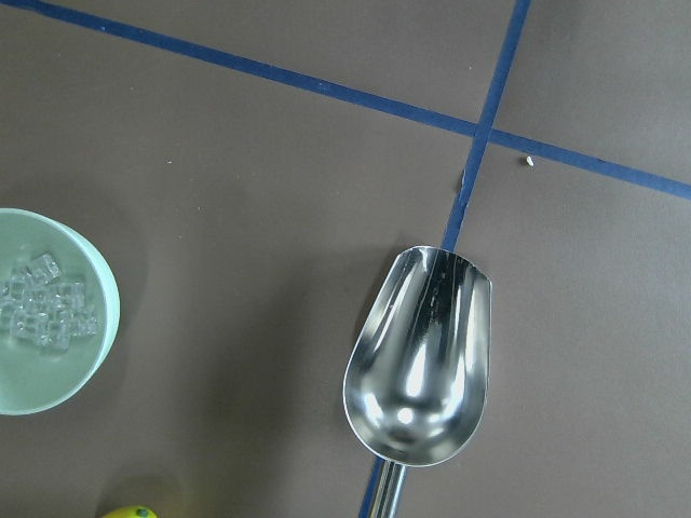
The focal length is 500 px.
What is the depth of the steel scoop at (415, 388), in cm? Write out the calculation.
Real size ≈ 15.4 cm
Edges: (412, 466), (421, 247)
Size in the image = √((421 − 412)² + (466 − 247)²) = 219 px
Distance from the camera = focal length × real size ÷ size in the image = 500 × 15.4 ÷ 219 = 35.2 cm
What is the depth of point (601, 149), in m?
0.361
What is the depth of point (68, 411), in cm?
38.3
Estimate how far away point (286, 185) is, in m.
0.369
